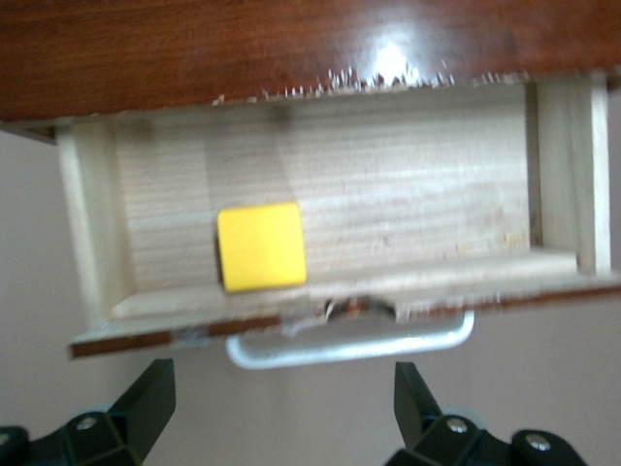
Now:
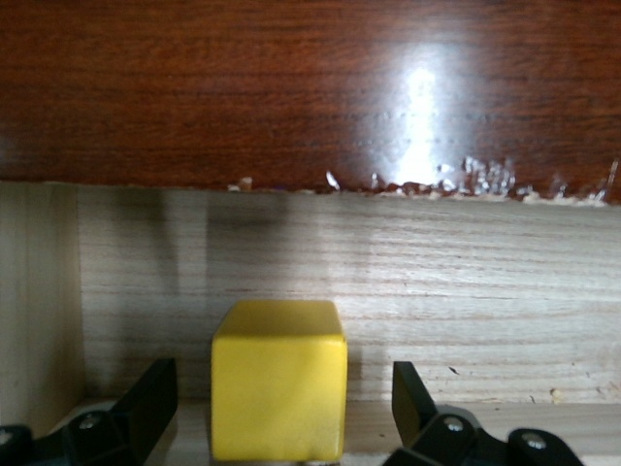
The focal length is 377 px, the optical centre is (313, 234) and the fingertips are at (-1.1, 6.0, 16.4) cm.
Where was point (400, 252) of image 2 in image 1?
[337, 163]
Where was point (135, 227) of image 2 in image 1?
[158, 169]
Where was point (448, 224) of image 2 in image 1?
[366, 140]
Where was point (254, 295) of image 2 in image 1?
[243, 205]
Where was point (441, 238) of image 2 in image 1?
[363, 149]
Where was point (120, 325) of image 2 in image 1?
[156, 238]
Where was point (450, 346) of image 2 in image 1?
[381, 225]
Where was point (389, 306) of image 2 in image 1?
[335, 202]
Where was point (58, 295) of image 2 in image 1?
[116, 216]
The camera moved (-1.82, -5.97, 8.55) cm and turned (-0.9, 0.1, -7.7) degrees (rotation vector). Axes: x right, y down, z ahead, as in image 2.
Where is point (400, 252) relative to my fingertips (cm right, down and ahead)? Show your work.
Match in image 1: (337, 163)
Lens distortion: small
Without the rotation = (337, 163) rotated by (0.9, -0.1, 7.7) degrees = (346, 161)
Shift in y = 161 - 252 = -91 px
Pixels from centre = 161 - 234 = -73 px
Depth = (focal length · move down - pixels from centre · move ahead) / shift = (377 · (-5.97) - (-73) · 8.55) / (-91) = (-2250.69 - (-624.15)) / (-91) = -1626.54 / (-91) = 17.9 cm
Right of the camera = (x - centre x) · depth / focal length = (400 - 313) · 17.9 / 377 = 4.1 cm
Down from the camera = (y - centre y) · depth / focal length = (252 - 234) · 17.9 / 377 = 0.9 cm
From the fingertips = (right, down, depth) - fingertips = (4.1, 0.9, 17.9) - (-1.1, 6.0, 16.4) = (5.2, -5.1, 1.5) cm
Between the fingers? no
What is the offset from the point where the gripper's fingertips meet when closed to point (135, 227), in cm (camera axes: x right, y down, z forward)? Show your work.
Match in image 1: (158, 169)
Lens distortion: small
Without the rotation = (158, 169) rotated by (0.9, -0.1, 7.7) degrees = (167, 143)
Shift in y = 143 - 227 = -84 px
Pixels from centre = 143 - 234 = -91 px
Depth = (focal length · move down - pixels from centre · move ahead) / shift = (377 · (-5.97) - (-91) · 8.55) / (-84) = (-2250.69 - (-778.05)) / (-84) = -1472.64 / (-84) = 17.5 cm
Right of the camera = (x - centre x) · depth / focal length = (135 - 313) · 17.5 / 377 = -8.3 cm
Down from the camera = (y - centre y) · depth / focal length = (227 - 234) · 17.5 / 377 = -0.3 cm
From the fingertips = (right, down, depth) - fingertips = (-8.3, -0.3, 17.5) - (-1.1, 6.0, 16.4) = (-7.2, -6.3, 1.1) cm
Between the fingers? no
